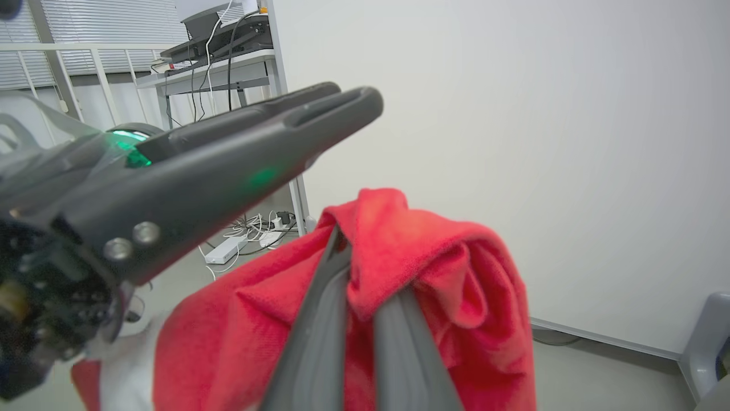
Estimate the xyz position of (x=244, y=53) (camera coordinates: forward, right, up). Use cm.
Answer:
(98.3, -41.8, 53.9)

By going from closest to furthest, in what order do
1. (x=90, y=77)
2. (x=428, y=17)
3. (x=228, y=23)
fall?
(x=428, y=17) → (x=228, y=23) → (x=90, y=77)

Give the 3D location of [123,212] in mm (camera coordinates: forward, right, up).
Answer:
(62, -54, -2)

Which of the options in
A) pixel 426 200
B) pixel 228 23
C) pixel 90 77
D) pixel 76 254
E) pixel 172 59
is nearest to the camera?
pixel 76 254

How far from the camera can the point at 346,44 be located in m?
0.656

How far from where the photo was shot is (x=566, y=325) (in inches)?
24.82

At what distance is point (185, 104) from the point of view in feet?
5.343

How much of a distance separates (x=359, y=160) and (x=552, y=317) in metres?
0.608

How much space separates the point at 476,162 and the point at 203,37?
120.6 centimetres

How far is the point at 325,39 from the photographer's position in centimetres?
67.7

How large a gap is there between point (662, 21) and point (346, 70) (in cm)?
57.4

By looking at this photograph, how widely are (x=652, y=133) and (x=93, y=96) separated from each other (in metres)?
2.953

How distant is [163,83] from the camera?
54.17 inches

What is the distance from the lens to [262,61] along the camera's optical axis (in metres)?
0.990

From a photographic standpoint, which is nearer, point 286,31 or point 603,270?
point 603,270

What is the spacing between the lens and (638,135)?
0.445 metres

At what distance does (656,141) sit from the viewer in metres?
0.435

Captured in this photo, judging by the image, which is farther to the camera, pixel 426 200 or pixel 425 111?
pixel 426 200

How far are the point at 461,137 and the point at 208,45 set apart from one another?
109.4 centimetres

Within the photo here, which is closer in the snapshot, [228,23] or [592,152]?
[592,152]

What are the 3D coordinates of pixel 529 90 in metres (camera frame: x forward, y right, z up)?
(0.504, 0.308, 0.210)

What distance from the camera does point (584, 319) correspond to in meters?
0.603

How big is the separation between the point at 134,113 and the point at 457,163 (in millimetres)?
2629
